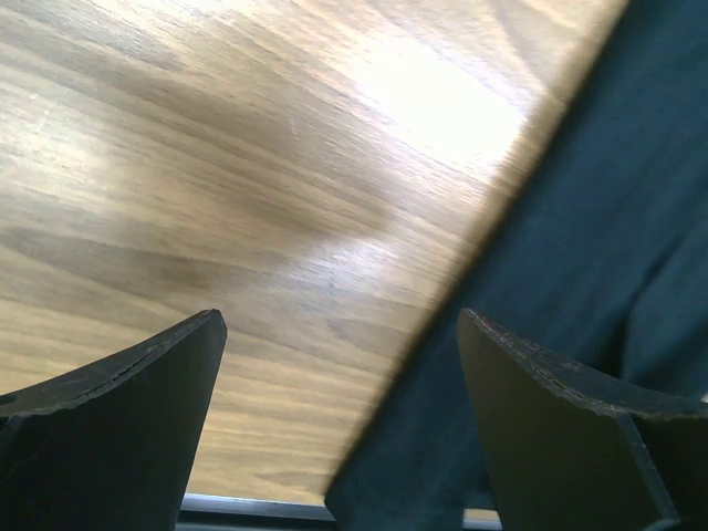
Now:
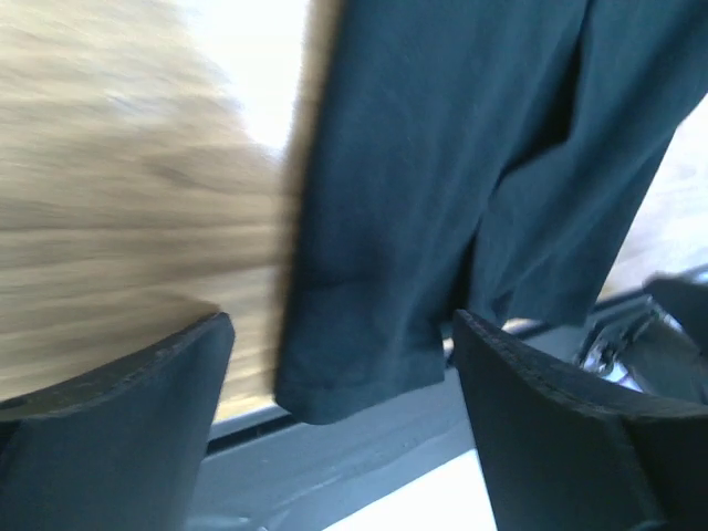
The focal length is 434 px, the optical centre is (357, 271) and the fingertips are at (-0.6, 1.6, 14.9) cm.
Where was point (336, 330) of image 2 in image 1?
[390, 463]
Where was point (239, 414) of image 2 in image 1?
[289, 502]
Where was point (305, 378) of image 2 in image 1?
[356, 493]
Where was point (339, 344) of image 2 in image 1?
[388, 475]
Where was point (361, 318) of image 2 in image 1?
[412, 460]
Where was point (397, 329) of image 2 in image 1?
[436, 480]
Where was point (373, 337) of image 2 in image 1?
[415, 479]
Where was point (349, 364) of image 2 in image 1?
[390, 493]
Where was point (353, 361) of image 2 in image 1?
[395, 492]
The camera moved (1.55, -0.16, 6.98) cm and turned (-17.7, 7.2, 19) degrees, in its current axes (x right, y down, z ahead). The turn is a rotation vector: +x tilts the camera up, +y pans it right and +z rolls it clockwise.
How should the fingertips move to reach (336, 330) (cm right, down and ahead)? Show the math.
Match in image 1: (390, 463)
Lens distortion: small
Corrected for the turn = (390, 463) rotated by (17.7, -7.2, -19) degrees = (370, 309)
Shift in x = 370 - 336 = 34 px
Pixels from centre = 370 - 357 = 13 px
Depth = (focal length · move right - pixels from centre · move ahead) / shift = (434 · 1.55 - 13 · 6.98) / 34 = (672.7 - 90.74) / 34 = 581.96 / 34 = 17.1 cm
Right of the camera = (x - centre x) · depth / focal length = (336 - 357) · 17.1 / 434 = -0.8 cm
Down from the camera = (y - centre y) · depth / focal length = (330 - 271) · 17.1 / 434 = 2.3 cm
Offset = (right, down, depth) - fingertips = (-0.8, 2.3, 17.1) - (-0.6, 1.6, 14.9) = (-0.2, 0.7, 2.2) cm
If I closed now, would that point be between the fingertips? no
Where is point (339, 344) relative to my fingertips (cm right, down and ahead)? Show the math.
Match in image 1: (388, 475)
Lens distortion: small
Corrected for the turn = (388, 475) rotated by (17.7, -7.2, -19) degrees = (372, 319)
Shift in x = 372 - 339 = 33 px
Pixels from centre = 372 - 357 = 15 px
Depth = (focal length · move right - pixels from centre · move ahead) / shift = (434 · 1.55 - 15 · 6.98) / 33 = (672.7 - 104.7) / 33 = 568 / 33 = 17.2 cm
Right of the camera = (x - centre x) · depth / focal length = (339 - 357) · 17.2 / 434 = -0.7 cm
Down from the camera = (y - centre y) · depth / focal length = (344 - 271) · 17.2 / 434 = 2.9 cm
Offset = (right, down, depth) - fingertips = (-0.7, 2.9, 17.2) - (-0.6, 1.6, 14.9) = (-0.1, 1.3, 2.3) cm
If I closed now, would that point be between the fingertips? no
